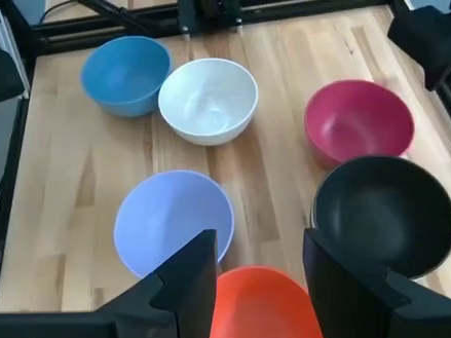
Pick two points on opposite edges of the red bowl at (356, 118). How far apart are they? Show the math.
Actual size ≈ 14.7 cm
Opposite edges: (306, 129), (409, 111)
Size in the image = √((409 - 306)² + (129 - 111)²) = 105 px
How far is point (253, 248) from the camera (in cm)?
46.7
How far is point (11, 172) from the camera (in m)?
0.548
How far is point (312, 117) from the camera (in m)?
0.495
